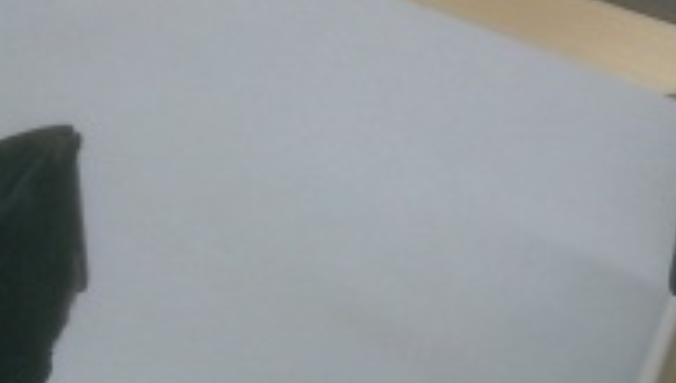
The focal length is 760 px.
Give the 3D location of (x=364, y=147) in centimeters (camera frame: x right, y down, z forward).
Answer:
(1.1, -2.0, 34.0)

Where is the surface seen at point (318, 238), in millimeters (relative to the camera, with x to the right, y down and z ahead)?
(-8, 18, 304)

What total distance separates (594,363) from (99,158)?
21.8 cm

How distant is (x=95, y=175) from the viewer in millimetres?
329

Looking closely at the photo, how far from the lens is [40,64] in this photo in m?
0.384

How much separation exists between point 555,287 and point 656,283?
0.037 metres

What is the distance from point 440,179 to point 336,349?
0.308 feet

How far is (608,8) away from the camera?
0.450 meters

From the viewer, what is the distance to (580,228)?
30.8cm

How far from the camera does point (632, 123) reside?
35.1 centimetres

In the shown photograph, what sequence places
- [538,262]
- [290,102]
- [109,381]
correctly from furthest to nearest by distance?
[290,102], [538,262], [109,381]

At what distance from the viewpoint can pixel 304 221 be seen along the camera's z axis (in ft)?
1.018

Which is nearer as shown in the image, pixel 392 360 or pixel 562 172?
pixel 392 360

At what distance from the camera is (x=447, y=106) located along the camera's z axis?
1.182 ft

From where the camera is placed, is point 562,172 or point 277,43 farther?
point 277,43

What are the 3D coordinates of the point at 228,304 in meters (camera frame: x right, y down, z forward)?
(-0.040, 0.041, 0.282)

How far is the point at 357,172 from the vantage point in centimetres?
32.9

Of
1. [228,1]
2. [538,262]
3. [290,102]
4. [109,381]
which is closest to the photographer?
[109,381]

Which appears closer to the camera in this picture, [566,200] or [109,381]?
[109,381]

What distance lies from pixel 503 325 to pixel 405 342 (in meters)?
0.036

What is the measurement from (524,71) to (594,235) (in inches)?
4.23

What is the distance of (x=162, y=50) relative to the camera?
15.41 inches

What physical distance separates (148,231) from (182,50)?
0.407 feet
